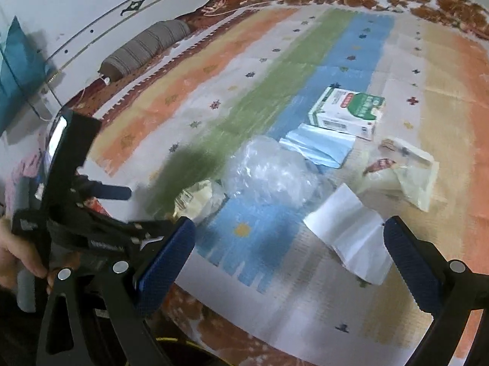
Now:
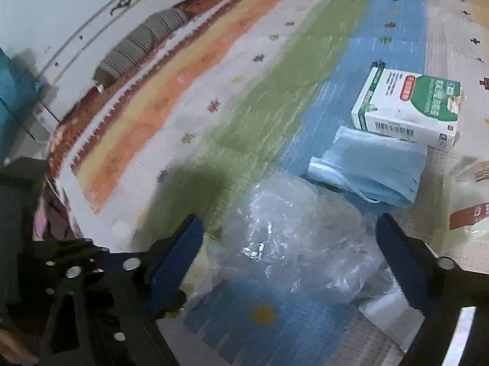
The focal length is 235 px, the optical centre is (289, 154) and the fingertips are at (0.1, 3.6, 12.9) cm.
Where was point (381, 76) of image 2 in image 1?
[331, 93]
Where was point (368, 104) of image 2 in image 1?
[320, 109]
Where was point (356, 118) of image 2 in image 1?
[311, 117]
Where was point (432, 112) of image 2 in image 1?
[359, 114]
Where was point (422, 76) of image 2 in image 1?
[359, 93]
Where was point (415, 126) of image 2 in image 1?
[347, 122]
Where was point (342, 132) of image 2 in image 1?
[302, 126]
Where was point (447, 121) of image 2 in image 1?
[368, 120]
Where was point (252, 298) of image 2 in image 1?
[237, 216]
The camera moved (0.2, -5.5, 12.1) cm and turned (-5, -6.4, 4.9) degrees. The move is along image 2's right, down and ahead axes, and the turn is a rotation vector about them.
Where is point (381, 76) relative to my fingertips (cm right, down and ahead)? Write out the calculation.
Same point in image 1: (331, 93)
Lens distortion: too large to triangulate
Depth by eye ≈ 21.8 cm
Right of the camera ≈ 9.5 cm
Down from the camera ≈ -8.0 cm
From the fingertips = (right, down, depth) − fingertips = (9.5, -8.0, 21.8) − (0.1, 3.6, 12.9) = (9.4, -11.6, 8.9) cm
If I closed now, would that point be between the fingertips? no
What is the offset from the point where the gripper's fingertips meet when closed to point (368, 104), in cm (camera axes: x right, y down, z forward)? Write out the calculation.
Same point in image 1: (320, 109)
Lens distortion: too large to triangulate
Depth by eye ≈ 20.5 cm
Right of the camera ≈ 7.4 cm
Down from the camera ≈ -4.6 cm
From the fingertips = (right, down, depth) − fingertips = (7.4, -4.6, 20.5) − (0.1, 3.6, 12.9) = (7.3, -8.2, 7.6) cm
If I closed now, would that point be between the fingertips? no
